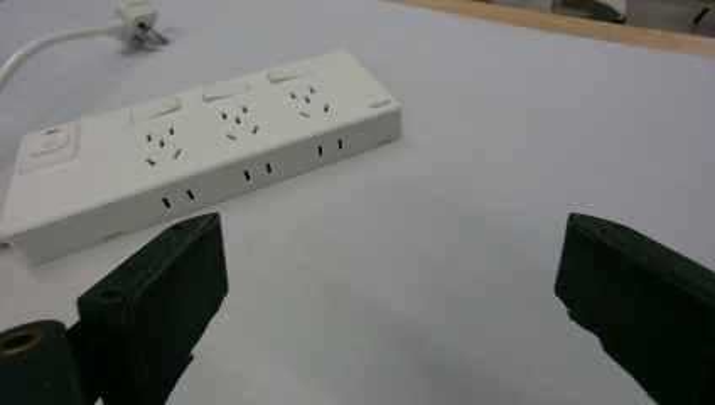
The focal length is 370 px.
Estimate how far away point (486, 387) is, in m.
0.136
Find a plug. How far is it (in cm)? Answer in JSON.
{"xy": [132, 29], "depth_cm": 32.3}
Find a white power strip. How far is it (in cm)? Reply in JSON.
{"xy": [117, 171], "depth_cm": 19.1}
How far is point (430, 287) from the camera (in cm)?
16.4
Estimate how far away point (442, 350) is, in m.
0.146
